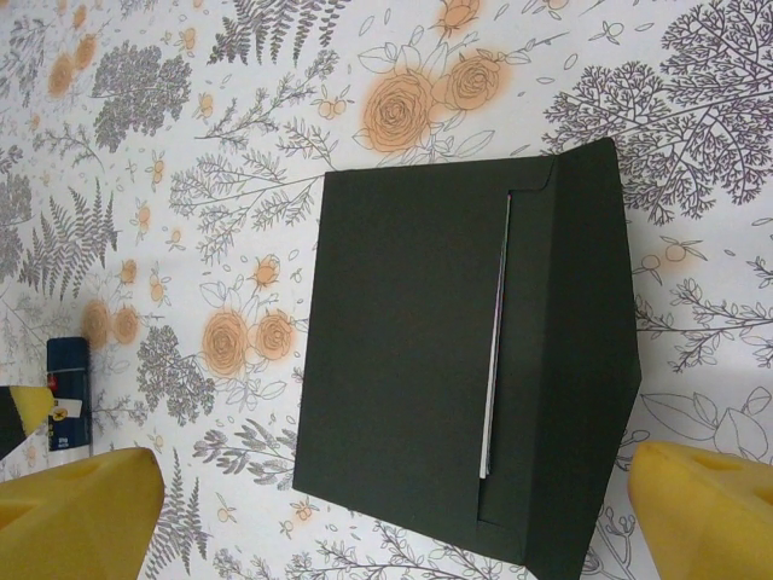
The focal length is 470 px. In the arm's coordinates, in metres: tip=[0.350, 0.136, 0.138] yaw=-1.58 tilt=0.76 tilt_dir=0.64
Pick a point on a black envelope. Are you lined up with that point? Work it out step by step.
Black envelope: at (405, 351)
Where the gripper would land if lowered vertically: (538, 407)
Gap right in the image ≈ -0.062 m
Gap up in the image ≈ 0.025 m
Image right, in the arm's axes = (cos(yaw), sin(yaw)) = (cos(-1.58), sin(-1.58)) = (-0.009, -1.000)
Image up, in the arm's axes = (-sin(yaw), cos(yaw)) = (1.000, -0.009)
Move = gap right * image right + gap up * image up = -0.062 * (-0.009, -1.000) + 0.025 * (1.000, -0.009) = (0.026, 0.062) m
Target = tip + move = (0.350, 0.136) + (0.026, 0.062) = (0.376, 0.198) m
Length of the move = sqrt(0.026^2 + 0.062^2) = 0.067 m
Lined up (within 0.02 m)? 0.067 >= 0.02, so no
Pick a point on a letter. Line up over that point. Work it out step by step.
Letter: at (495, 351)
Where the gripper would land if lowered vertically: (538, 407)
Gap right in the image ≈ -0.016 m
Gap up in the image ≈ 0.025 m
Image right, in the arm's axes = (cos(yaw), sin(yaw)) = (cos(-1.58), sin(-1.58)) = (-0.009, -1.000)
Image up, in the arm's axes = (-sin(yaw), cos(yaw)) = (1.000, -0.009)
Move = gap right * image right + gap up * image up = -0.016 * (-0.009, -1.000) + 0.025 * (1.000, -0.009) = (0.025, 0.016) m
Target = tip + move = (0.350, 0.136) + (0.025, 0.016) = (0.375, 0.152) m
Length of the move = sqrt(0.025^2 + 0.016^2) = 0.030 m
Lined up already (within 0.02 m)? 0.030 >= 0.02, so no
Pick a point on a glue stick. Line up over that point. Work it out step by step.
Glue stick: at (68, 392)
Where the gripper would land if lowered vertically: (538, 407)
Gap right in the image ≈ -0.337 m
Gap up in the image ≈ 0.002 m
Image right, in the arm's axes = (cos(yaw), sin(yaw)) = (cos(-1.58), sin(-1.58)) = (-0.009, -1.000)
Image up, in the arm's axes = (-sin(yaw), cos(yaw)) = (1.000, -0.009)
Move = gap right * image right + gap up * image up = -0.337 * (-0.009, -1.000) + 0.002 * (1.000, -0.009) = (0.005, 0.337) m
Target = tip + move = (0.350, 0.136) + (0.005, 0.337) = (0.355, 0.473) m
Length of the move = sqrt(0.005^2 + 0.337^2) = 0.337 m
Lined up already (within 0.02 m)? 0.337 >= 0.02, so no
